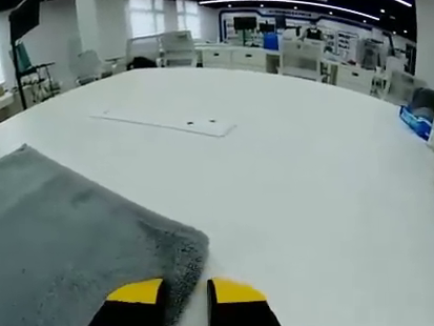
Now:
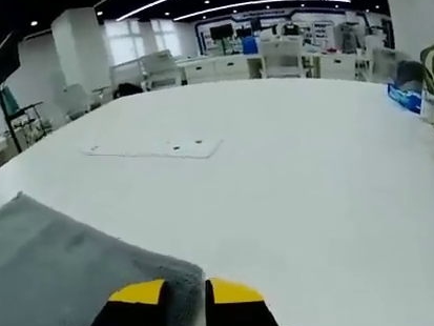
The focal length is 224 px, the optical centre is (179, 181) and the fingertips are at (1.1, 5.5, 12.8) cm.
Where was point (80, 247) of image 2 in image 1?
[86, 203]
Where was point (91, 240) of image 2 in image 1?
[98, 197]
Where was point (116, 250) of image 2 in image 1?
[123, 210]
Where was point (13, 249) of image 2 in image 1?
[13, 200]
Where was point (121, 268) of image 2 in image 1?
[126, 228]
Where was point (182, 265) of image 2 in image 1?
[189, 232]
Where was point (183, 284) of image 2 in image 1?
[189, 251]
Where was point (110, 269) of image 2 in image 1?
[116, 229]
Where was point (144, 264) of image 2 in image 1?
[150, 226]
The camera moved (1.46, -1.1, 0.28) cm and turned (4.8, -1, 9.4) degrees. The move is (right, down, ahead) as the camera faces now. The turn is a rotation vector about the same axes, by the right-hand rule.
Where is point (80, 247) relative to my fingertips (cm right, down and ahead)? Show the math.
Same point in image 1: (86, 203)
Lens distortion: too large to triangulate
Estimated depth: about 18.4 cm
Right of the camera: about -9.1 cm
Down from the camera: about 6.1 cm
Offset = (right, down, depth) - fingertips = (-9.1, 6.1, 18.4) - (1.1, 5.5, 12.8) = (-10.2, 0.6, 5.6) cm
Between the fingers? no
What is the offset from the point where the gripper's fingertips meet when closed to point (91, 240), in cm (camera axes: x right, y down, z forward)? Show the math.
Same point in image 1: (98, 197)
Lens distortion: too large to triangulate
Estimated depth: about 18.7 cm
Right of the camera: about -7.9 cm
Down from the camera: about 5.4 cm
Offset = (right, down, depth) - fingertips = (-7.9, 5.4, 18.7) - (1.1, 5.5, 12.8) = (-9.0, -0.1, 5.9) cm
Between the fingers? no
